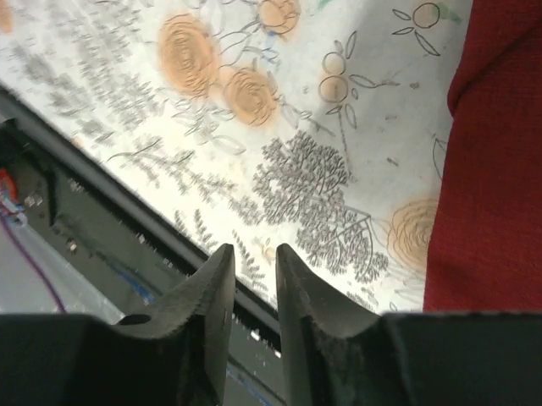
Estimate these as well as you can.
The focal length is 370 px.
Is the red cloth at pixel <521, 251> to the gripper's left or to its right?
right

